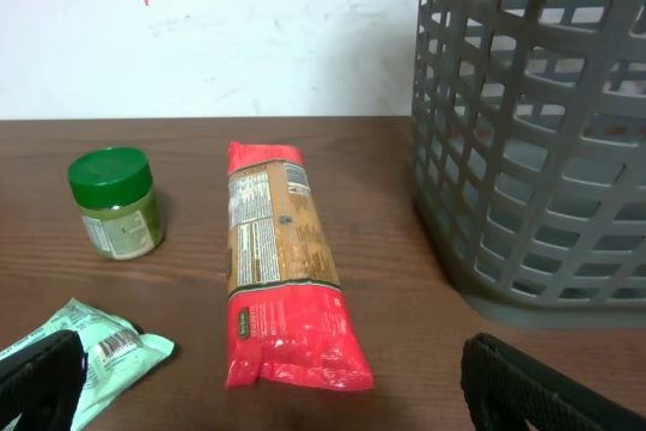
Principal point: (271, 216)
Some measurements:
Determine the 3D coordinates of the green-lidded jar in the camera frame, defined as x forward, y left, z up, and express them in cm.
(31.6, 13.3, 3.3)

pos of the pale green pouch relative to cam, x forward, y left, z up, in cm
(24.0, 9.2, -8.4)

